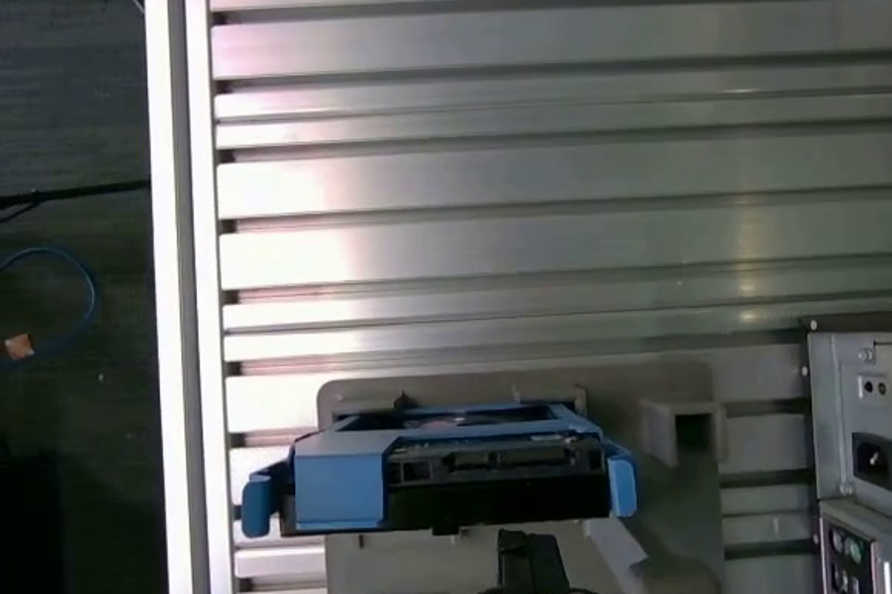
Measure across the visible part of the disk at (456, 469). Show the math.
Real size ≈ 11.2 cm
Edges: (248, 479), (632, 462)
Size in pixels = √((632 - 248)² + (479 - 462)²) = 384 px
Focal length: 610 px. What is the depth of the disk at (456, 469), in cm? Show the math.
Depth = focal length × real size / size in pixels = 610 × 11.2 / 384 = 17.8 cm
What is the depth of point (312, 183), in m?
0.341
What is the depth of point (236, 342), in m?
0.337
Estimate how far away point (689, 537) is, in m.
0.334
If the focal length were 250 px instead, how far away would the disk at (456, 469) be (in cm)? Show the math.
Depth = focal length × real size / size in pixels = 250 × 11.2 / 384 = 7.3 cm
